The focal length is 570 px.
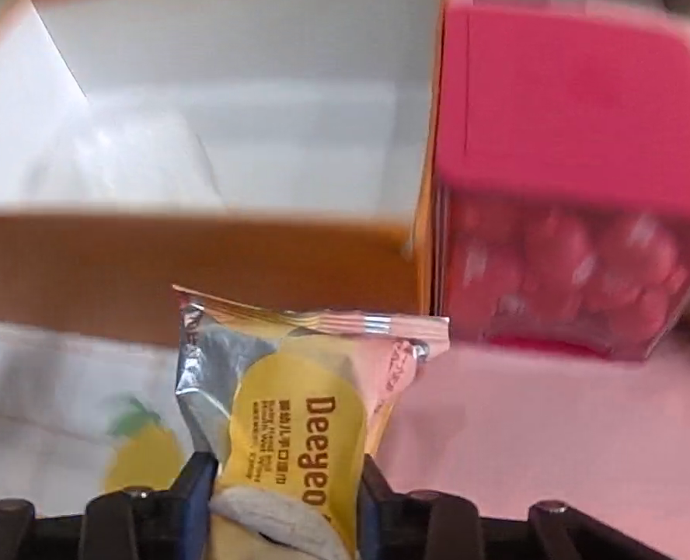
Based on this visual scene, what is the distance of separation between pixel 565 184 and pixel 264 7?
24.8cm

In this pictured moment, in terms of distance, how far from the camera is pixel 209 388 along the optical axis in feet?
0.456

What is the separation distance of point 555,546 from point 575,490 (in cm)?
19.0

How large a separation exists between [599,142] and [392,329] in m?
0.115

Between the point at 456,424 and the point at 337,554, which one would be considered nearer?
the point at 337,554

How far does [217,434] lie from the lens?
13.3cm

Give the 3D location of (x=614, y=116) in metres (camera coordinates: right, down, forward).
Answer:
(0.105, -0.064, 0.204)

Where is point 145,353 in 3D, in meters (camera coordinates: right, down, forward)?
(-0.109, 0.040, 0.307)

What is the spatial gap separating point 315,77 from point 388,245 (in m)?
0.241

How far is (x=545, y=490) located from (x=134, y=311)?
215 millimetres

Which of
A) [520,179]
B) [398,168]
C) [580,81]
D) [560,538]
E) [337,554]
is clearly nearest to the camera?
[560,538]

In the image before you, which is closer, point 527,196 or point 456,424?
point 527,196

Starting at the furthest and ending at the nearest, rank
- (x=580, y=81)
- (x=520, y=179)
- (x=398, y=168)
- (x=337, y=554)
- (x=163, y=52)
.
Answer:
1. (x=163, y=52)
2. (x=398, y=168)
3. (x=580, y=81)
4. (x=520, y=179)
5. (x=337, y=554)

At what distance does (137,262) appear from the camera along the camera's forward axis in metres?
0.235

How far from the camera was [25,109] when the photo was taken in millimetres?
363

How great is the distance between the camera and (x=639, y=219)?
20.3 cm

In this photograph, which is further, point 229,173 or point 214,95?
point 214,95

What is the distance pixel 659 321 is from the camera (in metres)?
0.247

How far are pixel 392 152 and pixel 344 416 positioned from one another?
0.254 meters

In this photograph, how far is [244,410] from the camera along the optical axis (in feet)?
0.443

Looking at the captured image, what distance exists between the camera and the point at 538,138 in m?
0.202

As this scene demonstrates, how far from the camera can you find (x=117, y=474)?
0.880 ft

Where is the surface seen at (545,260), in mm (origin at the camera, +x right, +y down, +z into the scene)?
(84, -9, 234)
